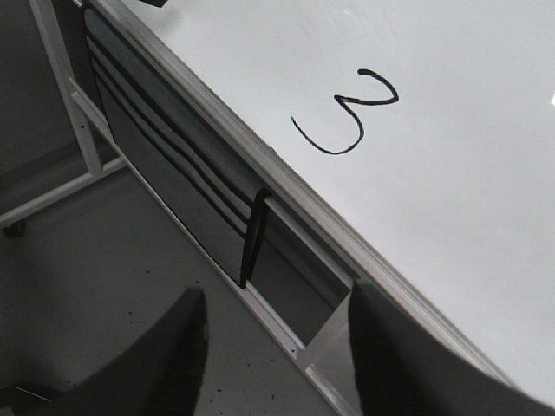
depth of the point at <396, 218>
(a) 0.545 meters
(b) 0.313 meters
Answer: (b) 0.313 meters
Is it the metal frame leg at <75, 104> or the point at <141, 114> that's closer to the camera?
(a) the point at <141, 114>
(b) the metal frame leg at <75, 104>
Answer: (a) the point at <141, 114>
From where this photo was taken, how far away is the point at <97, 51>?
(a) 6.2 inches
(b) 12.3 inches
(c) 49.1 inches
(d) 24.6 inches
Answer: (d) 24.6 inches
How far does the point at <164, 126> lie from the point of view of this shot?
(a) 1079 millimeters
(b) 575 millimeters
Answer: (b) 575 millimeters
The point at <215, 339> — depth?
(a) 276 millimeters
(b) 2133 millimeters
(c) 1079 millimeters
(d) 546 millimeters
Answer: (c) 1079 millimeters
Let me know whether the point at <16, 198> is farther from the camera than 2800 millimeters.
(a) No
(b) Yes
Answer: (a) No
